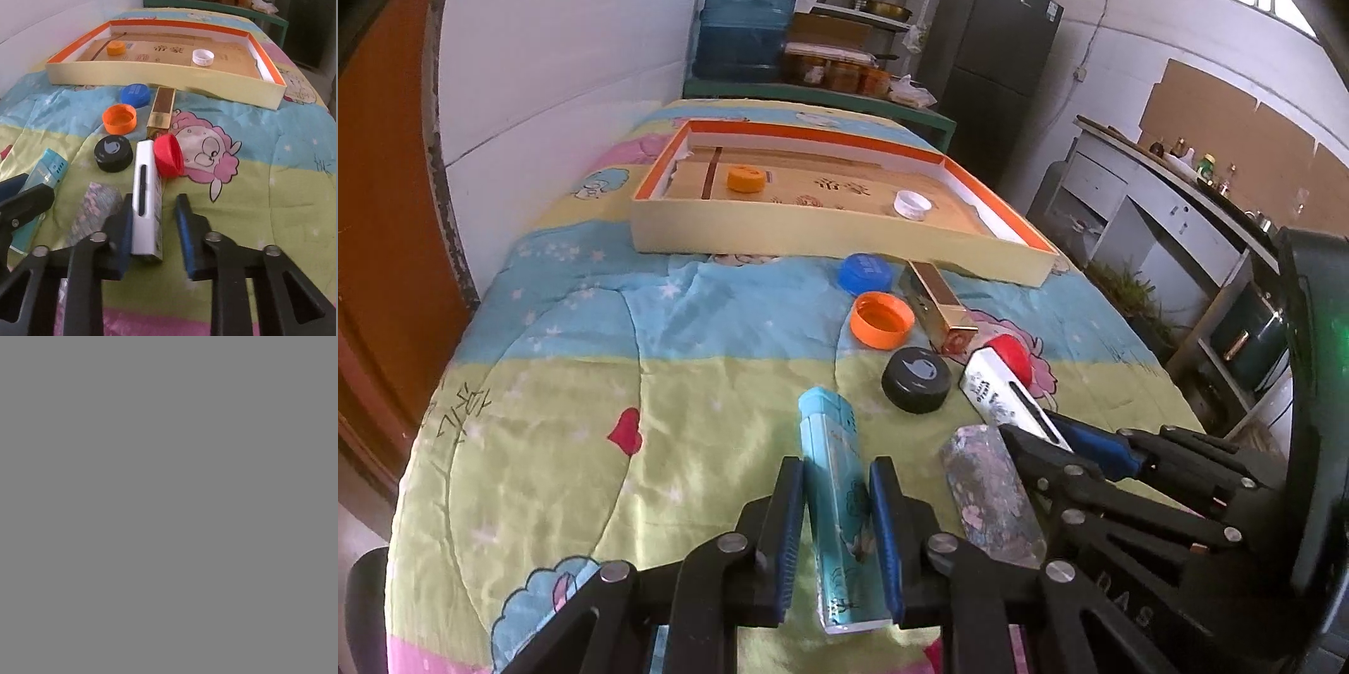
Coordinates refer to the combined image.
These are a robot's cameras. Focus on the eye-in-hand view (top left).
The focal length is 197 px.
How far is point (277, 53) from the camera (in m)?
0.338
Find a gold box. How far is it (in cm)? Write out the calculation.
Location: (162, 110)
Opposite edges: (150, 111), (170, 115)
Size in the image = √((170 − 150)² + (115 − 111)²) = 20 px
Physical size ≈ 1.7 cm
Distance from the camera = focal length × physical size / size in the image = 197 × 1.7 / 20 = 16.7 cm
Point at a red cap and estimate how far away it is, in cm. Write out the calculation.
Location: (170, 155)
Opposite edges: (165, 133), (172, 178)
Size in the image = √((172 − 165)² + (178 − 133)²) = 46 px
Physical size ≈ 3.1 cm
Distance from the camera = focal length × physical size / size in the image = 197 × 3.1 / 46 = 13.3 cm
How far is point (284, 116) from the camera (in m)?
0.190
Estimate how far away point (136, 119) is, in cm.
17.0
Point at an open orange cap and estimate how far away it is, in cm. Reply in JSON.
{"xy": [119, 119], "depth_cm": 17.9}
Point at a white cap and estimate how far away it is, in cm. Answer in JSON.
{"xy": [202, 57], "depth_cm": 25.9}
